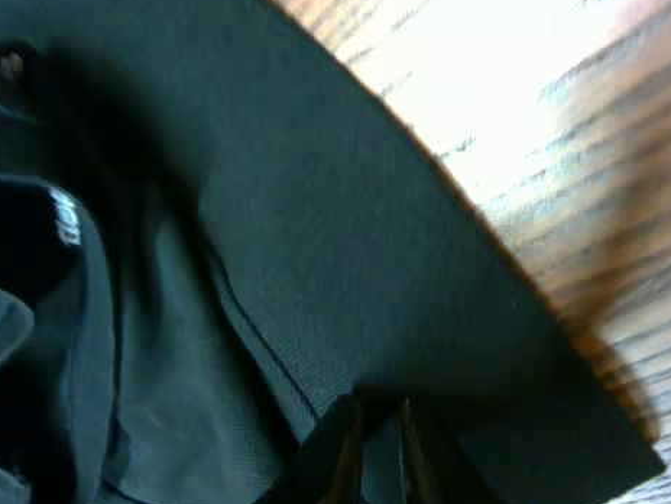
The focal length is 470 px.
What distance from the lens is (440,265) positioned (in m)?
0.100

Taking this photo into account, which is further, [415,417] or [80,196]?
[80,196]

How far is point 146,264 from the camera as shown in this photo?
12.4cm

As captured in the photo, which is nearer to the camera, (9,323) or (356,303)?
(356,303)

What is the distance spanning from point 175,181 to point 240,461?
2.82 inches

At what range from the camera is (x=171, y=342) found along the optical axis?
0.410 feet

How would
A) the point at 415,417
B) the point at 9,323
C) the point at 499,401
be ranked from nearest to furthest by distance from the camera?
the point at 415,417 < the point at 499,401 < the point at 9,323

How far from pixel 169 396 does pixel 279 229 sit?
0.058 m

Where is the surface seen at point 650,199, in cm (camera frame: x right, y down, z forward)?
(6.0, -1.0, 8.3)

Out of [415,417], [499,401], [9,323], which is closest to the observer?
[415,417]

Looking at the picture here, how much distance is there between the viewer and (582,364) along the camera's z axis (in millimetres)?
96

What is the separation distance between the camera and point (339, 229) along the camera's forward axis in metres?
0.104

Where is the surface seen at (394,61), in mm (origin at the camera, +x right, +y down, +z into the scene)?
(13, -41, 99)

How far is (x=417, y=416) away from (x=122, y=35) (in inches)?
4.21

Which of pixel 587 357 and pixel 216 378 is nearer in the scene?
pixel 587 357

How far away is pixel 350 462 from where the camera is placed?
8.0 centimetres

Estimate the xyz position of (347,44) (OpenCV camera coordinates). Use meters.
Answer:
(0.003, -0.046, 0.102)

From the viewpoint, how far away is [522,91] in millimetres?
89

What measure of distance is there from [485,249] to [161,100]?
0.273 feet

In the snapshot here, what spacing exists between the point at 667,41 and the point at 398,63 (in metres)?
0.050

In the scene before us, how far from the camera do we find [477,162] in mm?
97

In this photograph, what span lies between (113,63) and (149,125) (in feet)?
0.053

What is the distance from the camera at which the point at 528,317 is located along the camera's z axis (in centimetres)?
9.7
